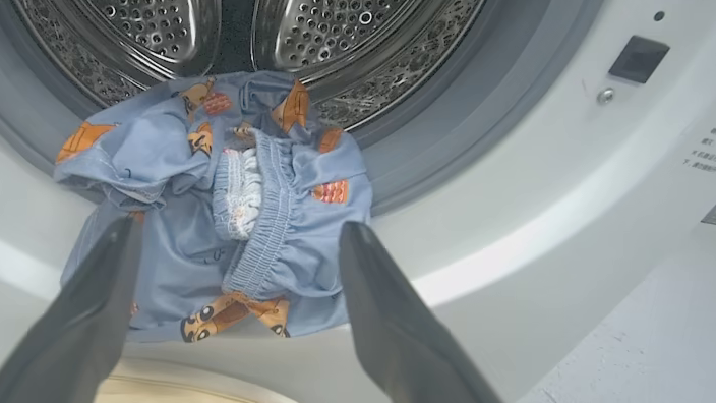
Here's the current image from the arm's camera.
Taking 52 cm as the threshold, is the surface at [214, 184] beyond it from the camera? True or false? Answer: False
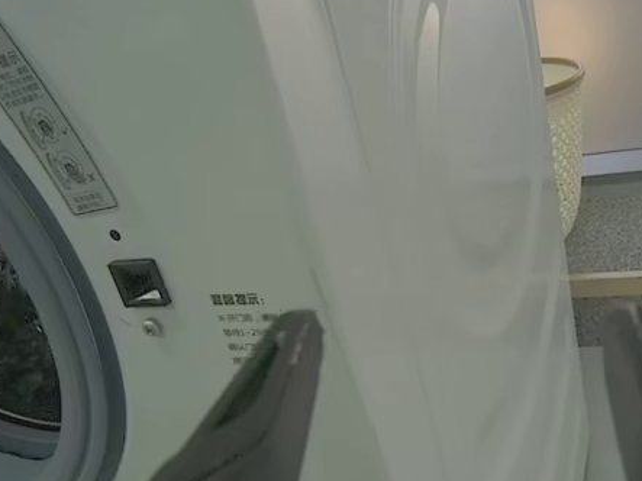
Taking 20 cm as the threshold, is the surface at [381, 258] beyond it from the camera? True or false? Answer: True
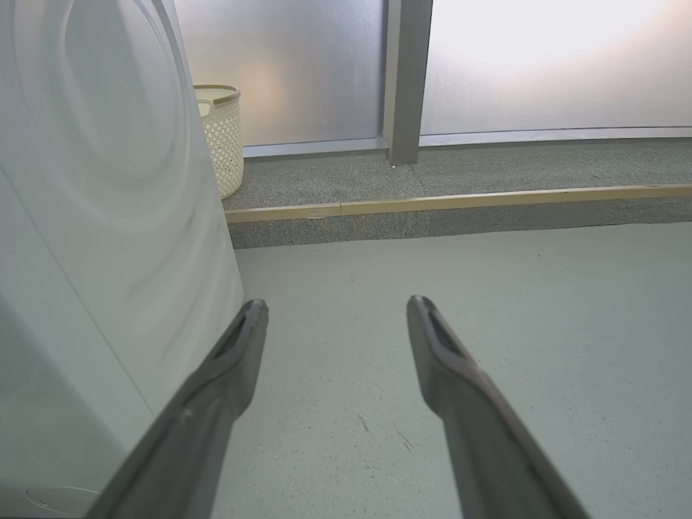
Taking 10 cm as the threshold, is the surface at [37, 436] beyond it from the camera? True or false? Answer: True
